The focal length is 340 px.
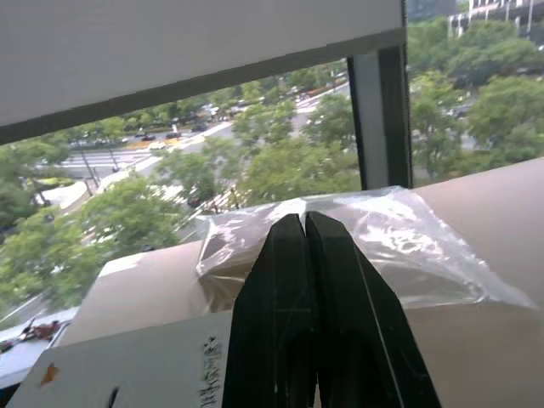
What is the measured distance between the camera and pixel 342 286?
65mm

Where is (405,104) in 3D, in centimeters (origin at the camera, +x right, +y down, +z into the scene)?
(28.5, -21.9, 73.3)

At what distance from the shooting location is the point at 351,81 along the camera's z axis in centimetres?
82.3

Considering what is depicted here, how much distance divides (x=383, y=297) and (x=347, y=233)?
21 millimetres

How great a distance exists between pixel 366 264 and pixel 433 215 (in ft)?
0.930

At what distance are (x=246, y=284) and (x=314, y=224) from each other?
0.94 inches

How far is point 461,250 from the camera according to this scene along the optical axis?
27.5cm

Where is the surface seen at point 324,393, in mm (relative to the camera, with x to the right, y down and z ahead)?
(10, 37, 65)

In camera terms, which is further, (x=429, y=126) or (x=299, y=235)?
(x=429, y=126)

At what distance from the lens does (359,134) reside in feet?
2.949

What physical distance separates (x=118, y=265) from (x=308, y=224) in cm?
45.5

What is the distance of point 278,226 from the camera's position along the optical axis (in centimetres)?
9.0

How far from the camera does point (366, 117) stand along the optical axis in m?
0.796

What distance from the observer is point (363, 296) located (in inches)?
2.51

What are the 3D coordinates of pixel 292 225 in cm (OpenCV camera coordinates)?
(0.5, 0.5, 9.0)

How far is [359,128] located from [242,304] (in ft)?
2.799

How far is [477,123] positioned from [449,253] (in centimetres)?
85.3

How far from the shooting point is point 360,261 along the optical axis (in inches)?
2.86

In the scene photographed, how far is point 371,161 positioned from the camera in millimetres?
838
